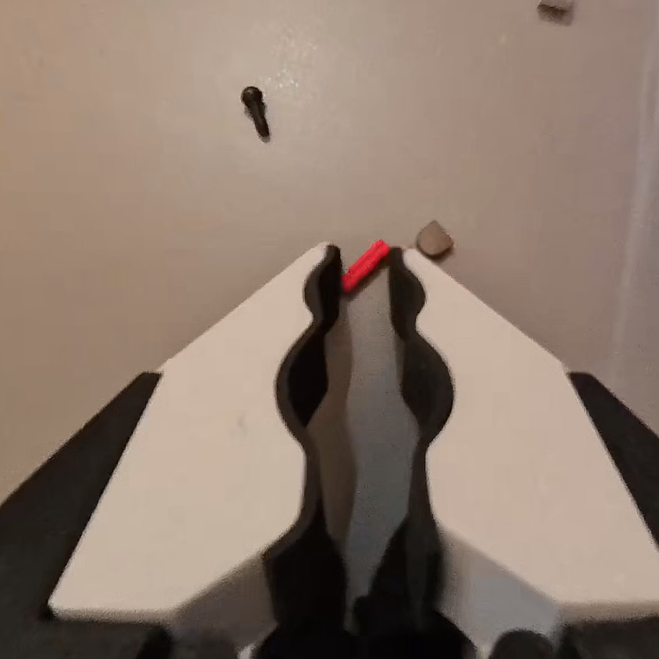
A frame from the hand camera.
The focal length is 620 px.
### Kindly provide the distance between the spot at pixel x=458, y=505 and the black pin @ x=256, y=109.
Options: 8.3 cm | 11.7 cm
11.7 cm

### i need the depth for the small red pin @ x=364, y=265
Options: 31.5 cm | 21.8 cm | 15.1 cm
15.1 cm

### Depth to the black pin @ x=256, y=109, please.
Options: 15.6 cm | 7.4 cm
15.6 cm

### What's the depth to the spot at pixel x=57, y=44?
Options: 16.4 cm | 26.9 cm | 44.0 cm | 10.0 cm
16.4 cm

